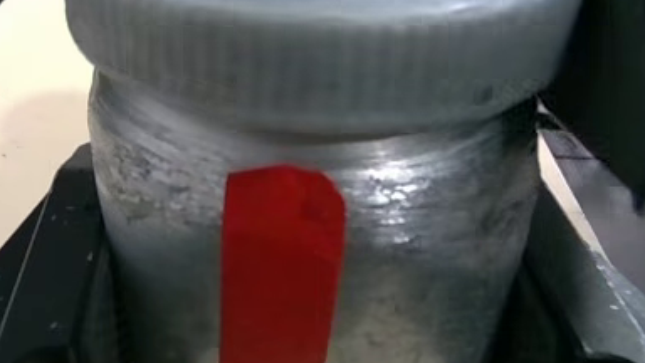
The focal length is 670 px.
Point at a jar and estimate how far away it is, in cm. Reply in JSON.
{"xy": [319, 341], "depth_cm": 5.9}
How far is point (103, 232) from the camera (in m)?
0.068
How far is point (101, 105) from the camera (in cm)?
6.2
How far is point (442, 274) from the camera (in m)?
0.058
